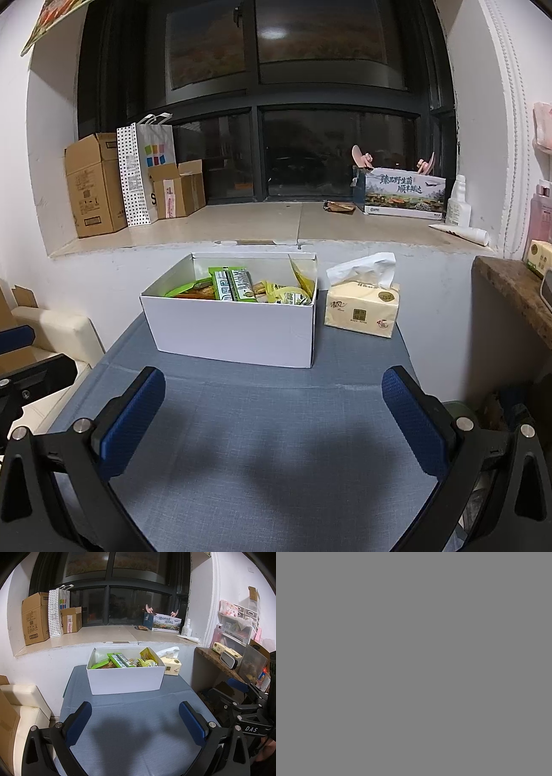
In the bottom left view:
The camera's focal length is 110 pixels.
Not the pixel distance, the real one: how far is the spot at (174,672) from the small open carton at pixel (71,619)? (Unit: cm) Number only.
82.1
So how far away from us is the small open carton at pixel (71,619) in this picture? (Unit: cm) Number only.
64.5
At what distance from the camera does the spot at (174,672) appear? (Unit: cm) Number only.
53.7
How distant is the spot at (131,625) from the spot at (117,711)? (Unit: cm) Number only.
91.0
